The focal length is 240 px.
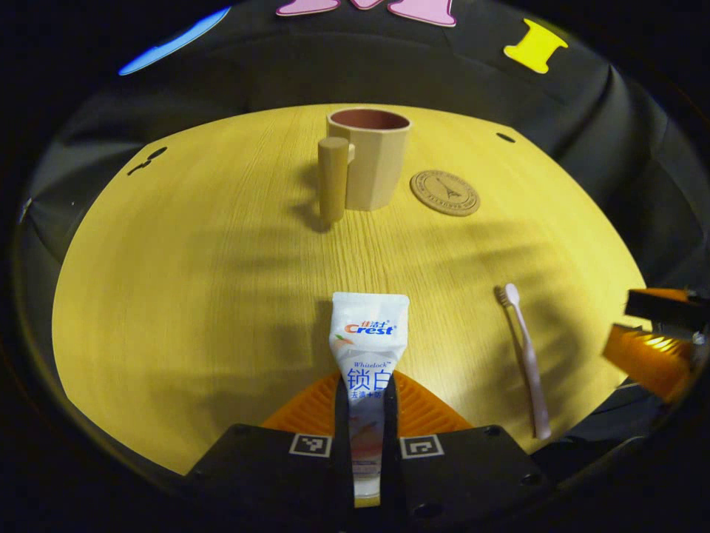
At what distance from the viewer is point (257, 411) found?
0.14 m

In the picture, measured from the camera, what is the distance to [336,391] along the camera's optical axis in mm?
110

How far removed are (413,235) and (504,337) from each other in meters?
0.15

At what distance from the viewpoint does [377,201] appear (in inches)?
9.29

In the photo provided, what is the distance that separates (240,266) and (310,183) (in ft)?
0.46

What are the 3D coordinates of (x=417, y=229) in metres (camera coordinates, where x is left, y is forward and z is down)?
(-0.064, 0.236, -0.044)

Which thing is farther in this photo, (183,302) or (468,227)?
(468,227)

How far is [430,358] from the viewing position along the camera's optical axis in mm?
168

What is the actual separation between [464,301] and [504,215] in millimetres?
160

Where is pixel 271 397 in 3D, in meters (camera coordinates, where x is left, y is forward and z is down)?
(0.066, 0.146, 0.111)

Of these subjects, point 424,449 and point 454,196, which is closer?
point 424,449

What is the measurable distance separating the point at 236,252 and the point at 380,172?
0.526ft

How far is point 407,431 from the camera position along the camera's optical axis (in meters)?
0.07

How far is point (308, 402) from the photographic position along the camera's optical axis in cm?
9.9

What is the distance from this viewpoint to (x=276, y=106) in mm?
417

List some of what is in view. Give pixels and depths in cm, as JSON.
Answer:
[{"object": "soft toothpaste", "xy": [367, 348], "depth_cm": 12.6}, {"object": "cup", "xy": [367, 158], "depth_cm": 17.9}]

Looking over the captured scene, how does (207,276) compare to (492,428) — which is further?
(207,276)

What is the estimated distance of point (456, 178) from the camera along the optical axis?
0.946 feet
